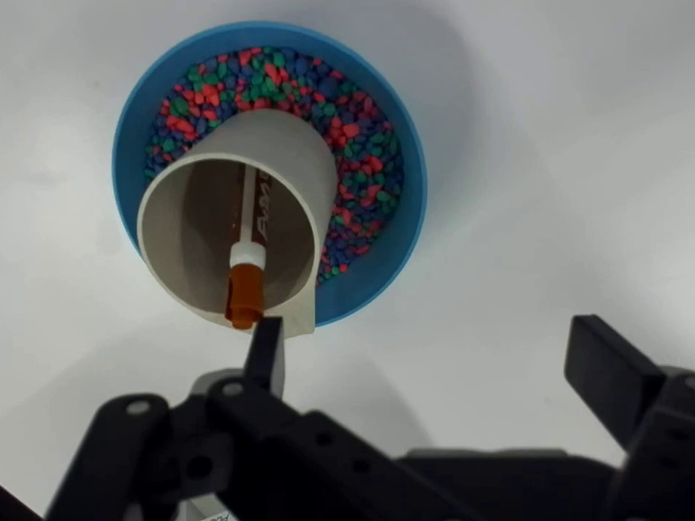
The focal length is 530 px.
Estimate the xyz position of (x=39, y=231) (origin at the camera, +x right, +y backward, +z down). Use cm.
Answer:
(-22.7, -38.5, -2.1)

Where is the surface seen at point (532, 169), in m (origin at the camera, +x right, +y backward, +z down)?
(0.118, -0.344, -0.058)

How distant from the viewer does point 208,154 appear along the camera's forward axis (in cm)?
20.6

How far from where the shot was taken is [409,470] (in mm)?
83

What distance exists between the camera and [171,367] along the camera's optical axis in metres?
0.428

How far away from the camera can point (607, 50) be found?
1.028 feet

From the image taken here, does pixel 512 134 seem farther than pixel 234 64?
Yes

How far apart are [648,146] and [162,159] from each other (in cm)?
29.4

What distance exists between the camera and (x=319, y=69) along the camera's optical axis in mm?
285

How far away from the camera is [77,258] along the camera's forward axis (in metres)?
0.392

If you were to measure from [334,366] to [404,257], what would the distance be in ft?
0.487

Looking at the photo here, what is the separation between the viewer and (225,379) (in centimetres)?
11.7

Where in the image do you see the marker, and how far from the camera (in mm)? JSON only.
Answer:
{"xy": [247, 252], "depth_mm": 242}

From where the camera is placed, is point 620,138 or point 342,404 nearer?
point 620,138

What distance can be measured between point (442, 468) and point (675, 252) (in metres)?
0.337

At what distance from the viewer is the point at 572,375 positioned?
160mm

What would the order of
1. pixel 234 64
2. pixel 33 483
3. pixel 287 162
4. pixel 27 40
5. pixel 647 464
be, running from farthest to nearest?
1. pixel 33 483
2. pixel 27 40
3. pixel 234 64
4. pixel 287 162
5. pixel 647 464

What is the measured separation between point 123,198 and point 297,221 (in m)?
0.103
